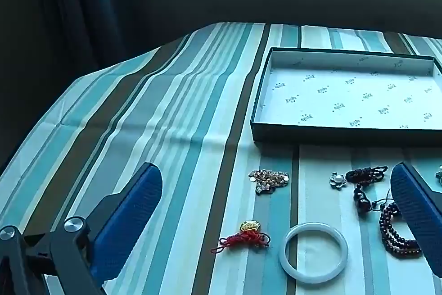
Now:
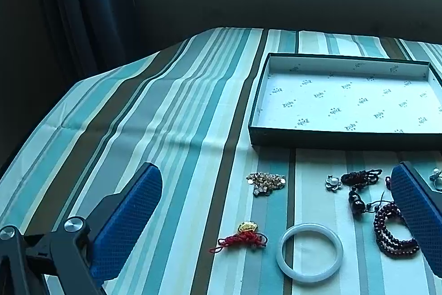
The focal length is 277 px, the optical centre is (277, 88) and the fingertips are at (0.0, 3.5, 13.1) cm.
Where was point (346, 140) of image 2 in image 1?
[351, 136]
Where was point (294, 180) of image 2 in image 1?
[297, 178]
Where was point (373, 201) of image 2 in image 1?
[378, 199]
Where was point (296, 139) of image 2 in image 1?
[300, 136]
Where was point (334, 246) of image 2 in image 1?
[339, 245]
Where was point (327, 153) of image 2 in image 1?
[331, 150]
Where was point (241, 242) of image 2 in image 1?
[243, 241]
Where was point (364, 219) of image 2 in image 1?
[370, 218]
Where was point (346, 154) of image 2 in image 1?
[351, 151]
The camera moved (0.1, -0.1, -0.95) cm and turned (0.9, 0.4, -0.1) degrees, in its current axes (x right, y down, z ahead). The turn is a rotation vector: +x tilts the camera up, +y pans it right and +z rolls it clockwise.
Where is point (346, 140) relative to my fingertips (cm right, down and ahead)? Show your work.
Same point in image 1: (351, 136)
Lens distortion: small
With the camera's turn undone = (351, 136) rotated by (-0.9, -0.4, 0.1) degrees = (349, 141)
Shift in x = 349 - 346 = 3 px, too small to triangulate
Depth ~ 35.7 cm
Right of the camera ~ 9.3 cm
Down from the camera ~ 6.9 cm
From the fingertips = (right, down, depth) - fingertips = (9.3, 6.9, 35.7) - (0.0, 3.5, 13.1) = (9.3, 3.4, 22.6) cm
Would the fingertips close on that exact spot? no
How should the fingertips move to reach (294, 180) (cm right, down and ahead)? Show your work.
Same point in image 1: (297, 178)
Lens distortion: small
With the camera's turn undone = (297, 178) rotated by (-0.9, -0.4, 0.1) degrees = (295, 183)
Shift in y = 183 - 180 = 3 px, too small to triangulate
Depth ~ 33.2 cm
Right of the camera ~ 2.1 cm
Down from the camera ~ 11.5 cm
From the fingertips = (right, down, depth) - fingertips = (2.1, 11.5, 33.2) - (0.0, 3.5, 13.1) = (2.1, 8.0, 20.1) cm
Would the fingertips close on that exact spot? no
